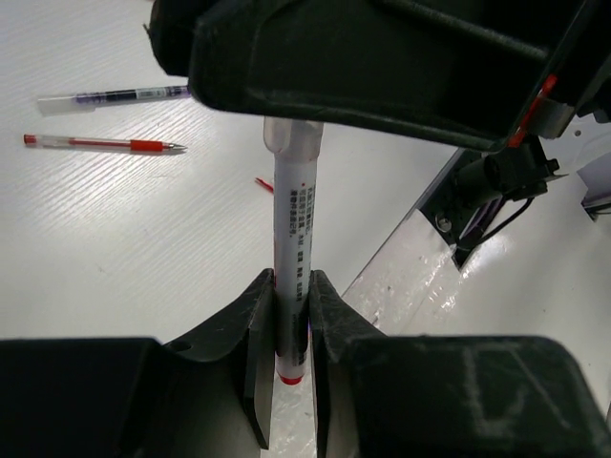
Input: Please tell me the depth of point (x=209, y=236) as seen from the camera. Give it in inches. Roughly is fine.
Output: About 15 inches.
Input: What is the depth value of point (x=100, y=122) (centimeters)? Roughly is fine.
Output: About 35 centimeters.
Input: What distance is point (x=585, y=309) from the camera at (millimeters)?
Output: About 669 millimeters.
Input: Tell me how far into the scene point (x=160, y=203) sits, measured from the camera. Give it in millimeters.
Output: About 362 millimeters.
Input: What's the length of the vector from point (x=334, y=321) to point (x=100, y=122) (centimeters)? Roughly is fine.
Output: About 36 centimeters.
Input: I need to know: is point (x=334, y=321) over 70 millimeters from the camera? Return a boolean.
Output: True
